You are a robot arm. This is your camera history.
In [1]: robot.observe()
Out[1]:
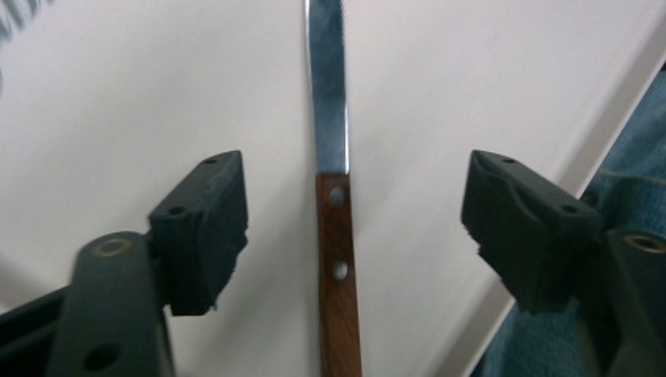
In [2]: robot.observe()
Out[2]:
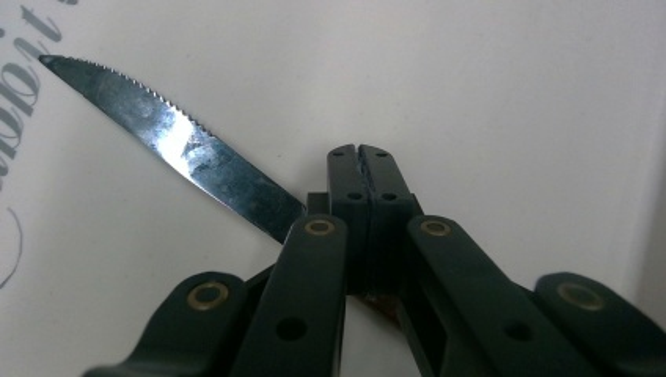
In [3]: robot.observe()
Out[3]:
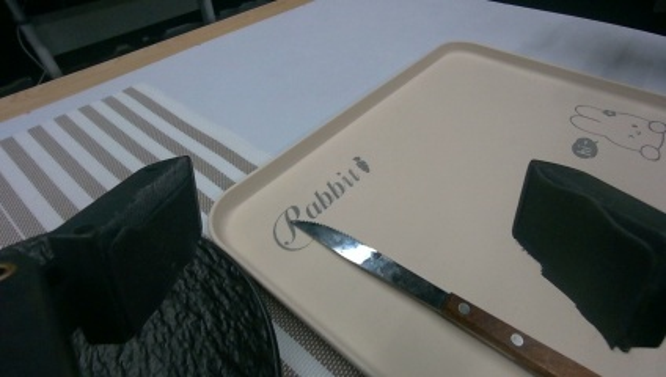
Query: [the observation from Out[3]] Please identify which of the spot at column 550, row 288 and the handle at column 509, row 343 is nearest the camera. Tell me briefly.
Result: The handle at column 509, row 343 is nearer the lens.
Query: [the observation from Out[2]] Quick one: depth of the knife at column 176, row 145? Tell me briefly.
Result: It's roughly 0.105 m from the lens.
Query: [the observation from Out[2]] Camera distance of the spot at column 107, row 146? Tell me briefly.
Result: Maybe 0.103 m.
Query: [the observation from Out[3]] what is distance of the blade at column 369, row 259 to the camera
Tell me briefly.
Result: Estimated at 0.209 m.
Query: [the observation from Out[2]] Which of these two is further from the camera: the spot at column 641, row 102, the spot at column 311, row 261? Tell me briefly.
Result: The spot at column 641, row 102, I'd say.
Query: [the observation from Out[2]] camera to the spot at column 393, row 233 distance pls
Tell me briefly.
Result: Looks like 0.077 m.
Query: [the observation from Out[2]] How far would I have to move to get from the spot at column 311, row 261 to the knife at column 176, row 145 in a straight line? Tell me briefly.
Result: Close to 0.069 m.
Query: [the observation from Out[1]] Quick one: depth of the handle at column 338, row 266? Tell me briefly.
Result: About 0.131 m from the camera.
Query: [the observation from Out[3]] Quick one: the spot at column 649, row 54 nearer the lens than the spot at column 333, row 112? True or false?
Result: false
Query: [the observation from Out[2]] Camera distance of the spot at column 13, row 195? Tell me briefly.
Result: That's 0.099 m.
